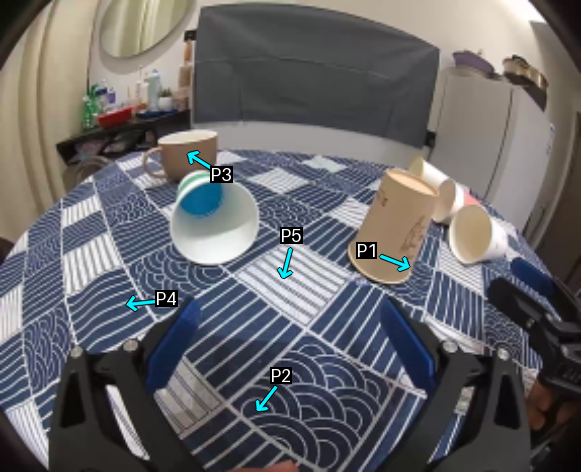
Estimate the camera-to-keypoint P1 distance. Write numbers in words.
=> one hundred eighty-one millimetres
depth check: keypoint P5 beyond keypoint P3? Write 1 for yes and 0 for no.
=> 0
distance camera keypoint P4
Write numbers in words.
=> one hundred thirty-seven millimetres
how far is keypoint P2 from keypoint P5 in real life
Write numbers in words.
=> one hundred nine millimetres
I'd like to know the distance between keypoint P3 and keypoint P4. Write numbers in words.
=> two hundred twenty-six millimetres
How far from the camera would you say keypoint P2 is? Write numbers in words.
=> ninety-eight millimetres
